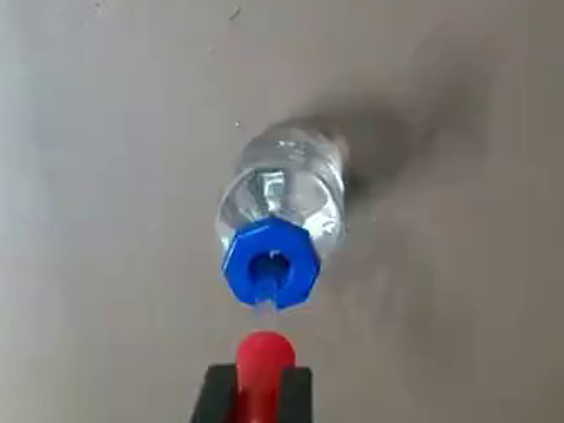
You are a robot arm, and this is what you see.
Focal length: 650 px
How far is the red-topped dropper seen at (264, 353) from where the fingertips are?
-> 1.1 cm
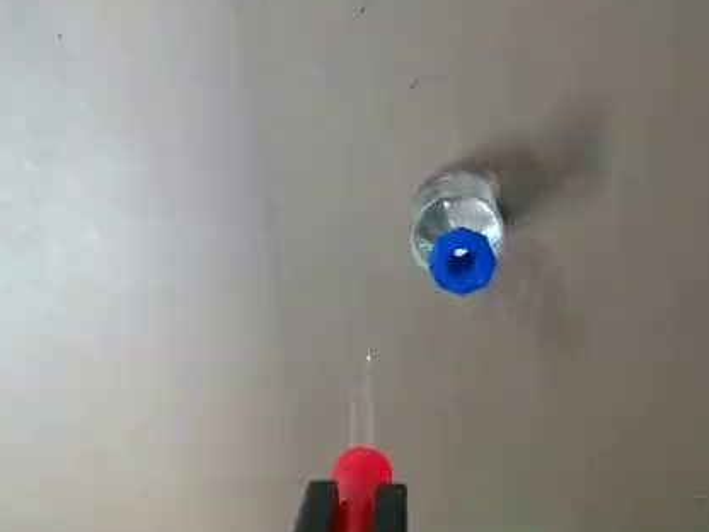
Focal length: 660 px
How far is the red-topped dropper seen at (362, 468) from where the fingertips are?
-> 1.2 cm
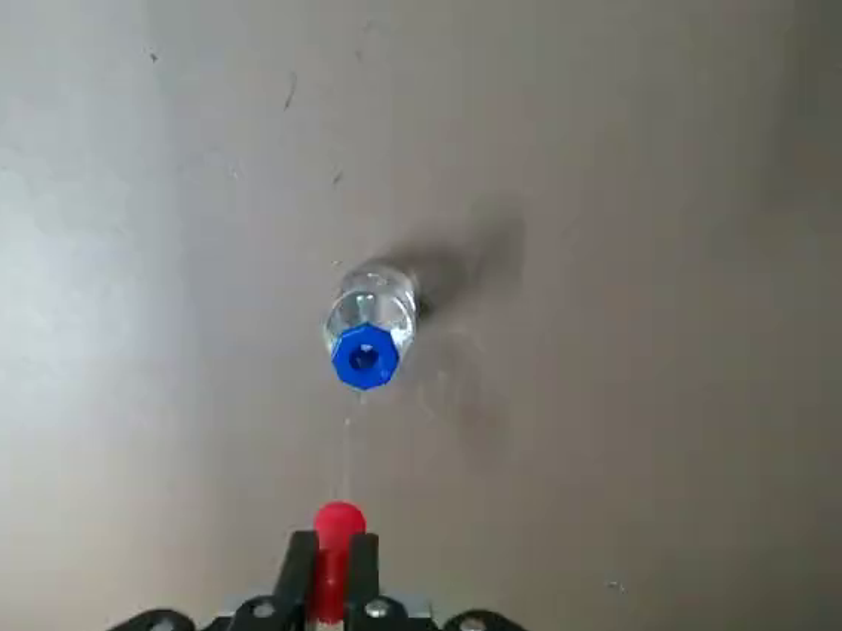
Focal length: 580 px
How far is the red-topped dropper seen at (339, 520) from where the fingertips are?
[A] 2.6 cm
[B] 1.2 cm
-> B
